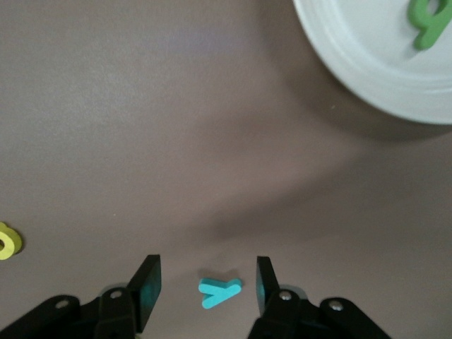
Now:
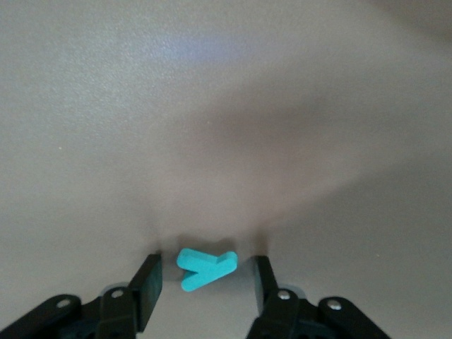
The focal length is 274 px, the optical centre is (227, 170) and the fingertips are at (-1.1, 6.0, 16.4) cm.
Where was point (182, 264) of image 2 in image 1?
[202, 289]
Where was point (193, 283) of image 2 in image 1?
[210, 302]
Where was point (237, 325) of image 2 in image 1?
[243, 330]
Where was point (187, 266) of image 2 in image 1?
[206, 291]
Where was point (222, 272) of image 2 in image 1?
[231, 294]
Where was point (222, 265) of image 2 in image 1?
[231, 289]
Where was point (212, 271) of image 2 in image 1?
[223, 294]
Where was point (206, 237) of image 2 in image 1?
[218, 269]
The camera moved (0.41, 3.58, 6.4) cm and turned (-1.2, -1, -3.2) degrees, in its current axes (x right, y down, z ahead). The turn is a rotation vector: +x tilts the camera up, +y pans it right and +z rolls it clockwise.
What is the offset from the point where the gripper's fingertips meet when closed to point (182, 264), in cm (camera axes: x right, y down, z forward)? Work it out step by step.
In image 1: (202, 289)
Lens distortion: small
With the camera's turn undone = (202, 289) rotated by (1.2, 1, 3.2) degrees = (201, 281)
Disparity in x = 201 - 182 = 19 px
Pixels from centre = 201 - 227 = -26 px
Depth = (focal length × move right - pixels from centre × move ahead) / disparity = (274 × 0.41 - (-26) × 6.4) / 19 = (112.34 - (-166.4)) / 19 = 278.74 / 19 = 14.7 cm
Right of the camera = (x - centre x) × depth / focal length = (182 - 227) × 14.7 / 274 = -2.4 cm
Down from the camera = (y - centre y) × depth / focal length = (264 - 170) × 14.7 / 274 = 5.0 cm
Offset = (right, down, depth) - fingertips = (-2.4, 5.0, 14.7) - (-1.1, 6.0, 16.4) = (-1.3, -1.0, -1.7) cm
Between the fingers? maybe
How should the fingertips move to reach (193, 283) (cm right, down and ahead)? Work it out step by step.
In image 1: (210, 302)
Lens distortion: small
With the camera's turn undone = (210, 302) rotated by (1.2, 1, 3.2) degrees = (208, 294)
Disparity in x = 208 - 193 = 15 px
Pixels from centre = 208 - 227 = -19 px
Depth = (focal length × move right - pixels from centre × move ahead) / disparity = (274 × 0.41 - (-19) × 6.4) / 15 = (112.34 - (-121.6)) / 15 = 233.94 / 15 = 15.6 cm
Right of the camera = (x - centre x) × depth / focal length = (193 - 227) × 15.6 / 274 = -1.9 cm
Down from the camera = (y - centre y) × depth / focal length = (283 - 170) × 15.6 / 274 = 6.4 cm
Offset = (right, down, depth) - fingertips = (-1.9, 6.4, 15.6) - (-1.1, 6.0, 16.4) = (-0.8, 0.4, -0.8) cm
Between the fingers? yes
